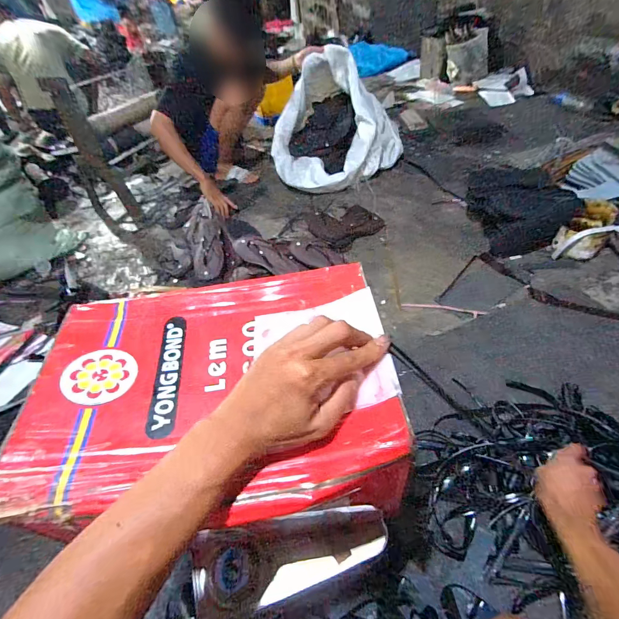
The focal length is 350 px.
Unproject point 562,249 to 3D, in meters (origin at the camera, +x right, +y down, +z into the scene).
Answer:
(0.748, -0.178, 1.031)

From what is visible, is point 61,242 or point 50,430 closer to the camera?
point 50,430

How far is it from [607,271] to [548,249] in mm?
159

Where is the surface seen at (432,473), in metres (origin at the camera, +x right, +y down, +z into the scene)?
(0.239, 0.318, 0.667)

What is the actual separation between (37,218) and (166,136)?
23.40 inches

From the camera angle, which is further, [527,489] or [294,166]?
[294,166]

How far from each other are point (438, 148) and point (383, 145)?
10.95 inches

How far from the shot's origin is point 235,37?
131.7 cm

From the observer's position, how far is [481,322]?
93.0 cm

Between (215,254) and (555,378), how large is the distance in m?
1.024

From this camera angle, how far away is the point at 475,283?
3.412ft

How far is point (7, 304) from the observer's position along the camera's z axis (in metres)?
1.216

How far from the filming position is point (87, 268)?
1.304 meters

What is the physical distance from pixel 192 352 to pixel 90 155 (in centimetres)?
146.6

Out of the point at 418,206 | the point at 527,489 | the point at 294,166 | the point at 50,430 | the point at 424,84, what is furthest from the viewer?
the point at 424,84

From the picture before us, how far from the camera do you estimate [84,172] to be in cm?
148.9

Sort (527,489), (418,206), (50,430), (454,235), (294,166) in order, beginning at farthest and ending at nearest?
(294,166)
(418,206)
(454,235)
(527,489)
(50,430)

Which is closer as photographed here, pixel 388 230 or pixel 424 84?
pixel 388 230

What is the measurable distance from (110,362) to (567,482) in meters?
0.629

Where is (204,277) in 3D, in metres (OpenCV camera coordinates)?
(-0.346, -0.105, 1.181)

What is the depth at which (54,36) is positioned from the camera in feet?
6.821

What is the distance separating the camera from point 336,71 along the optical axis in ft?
4.877

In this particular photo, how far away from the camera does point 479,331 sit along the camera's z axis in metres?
0.917
